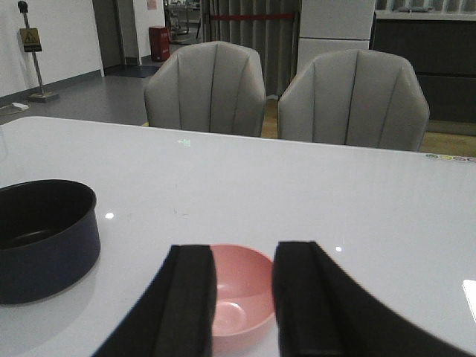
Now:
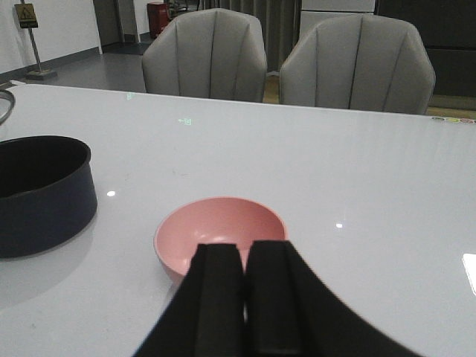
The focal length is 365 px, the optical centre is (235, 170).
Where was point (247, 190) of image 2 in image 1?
[246, 231]
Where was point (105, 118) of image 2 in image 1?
[108, 153]
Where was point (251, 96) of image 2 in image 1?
[250, 128]
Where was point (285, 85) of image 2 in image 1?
[284, 118]
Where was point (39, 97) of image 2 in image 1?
[44, 129]
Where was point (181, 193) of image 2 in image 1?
[182, 235]
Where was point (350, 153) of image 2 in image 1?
[347, 193]
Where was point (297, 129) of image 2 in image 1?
[294, 166]
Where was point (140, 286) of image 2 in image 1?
hidden
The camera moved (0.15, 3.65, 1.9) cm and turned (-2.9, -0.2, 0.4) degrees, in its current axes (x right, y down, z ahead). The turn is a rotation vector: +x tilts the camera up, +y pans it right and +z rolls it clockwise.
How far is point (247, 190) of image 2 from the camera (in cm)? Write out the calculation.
Match in image 1: (246, 231)
Lens distortion: small
Without the rotation = (246, 231) rotated by (2.9, 0.2, -0.4) degrees = (248, 212)
Parallax in y = 212 - 190 = 22 px
Pixels from centre = 212 - 170 = 42 px
Depth = (focal length * move down - pixels from centre * move ahead) / parallax = (365 * 3.65 - 42 * 1.9) / 22 = (1332.25 - 79.8) / 22 = 1252.45 / 22 = 56.9 cm
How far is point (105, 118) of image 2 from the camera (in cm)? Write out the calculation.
Match in image 1: (108, 153)
Lens distortion: small
Without the rotation = (108, 153) rotated by (2.9, 0.2, -0.4) degrees = (109, 135)
Parallax in y = 135 - 118 = 17 px
Pixels from centre = 135 - 170 = -35 px
Depth = (focal length * move down - pixels from centre * move ahead) / parallax = (365 * 3.65 - (-35) * 1.9) / 17 = (1332.25 - (-66.5)) / 17 = 1398.75 / 17 = 82.3 cm
